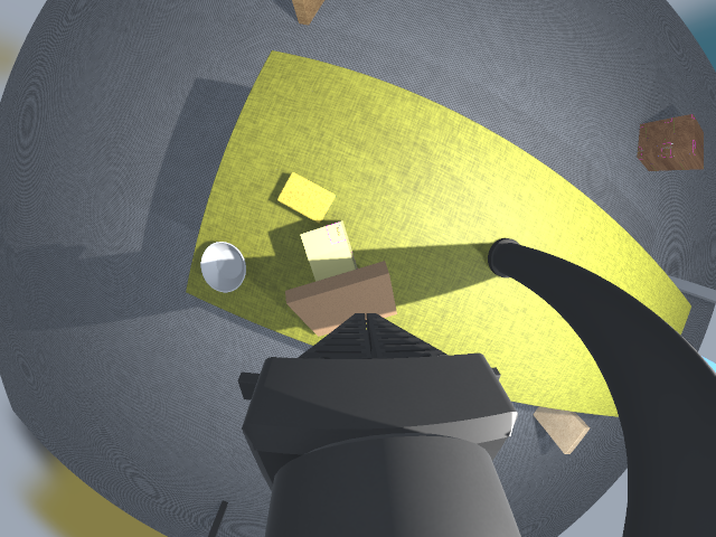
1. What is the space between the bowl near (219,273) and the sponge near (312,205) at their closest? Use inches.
Approx. 5.0 inches.
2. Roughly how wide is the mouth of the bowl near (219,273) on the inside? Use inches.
Approx. 4.1 inches.
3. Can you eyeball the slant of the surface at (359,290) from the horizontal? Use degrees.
Approx. 45 degrees.
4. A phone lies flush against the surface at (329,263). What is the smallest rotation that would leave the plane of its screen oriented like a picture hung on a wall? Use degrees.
Approx. 90 degrees.
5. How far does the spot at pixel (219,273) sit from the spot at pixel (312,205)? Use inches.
Approx. 10.4 inches.
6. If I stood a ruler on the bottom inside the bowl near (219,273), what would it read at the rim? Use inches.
Approx. 1.4 inches.
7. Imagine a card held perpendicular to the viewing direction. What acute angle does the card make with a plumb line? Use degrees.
Approx. 79 degrees.
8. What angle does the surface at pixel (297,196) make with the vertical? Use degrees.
Approx. 90 degrees.
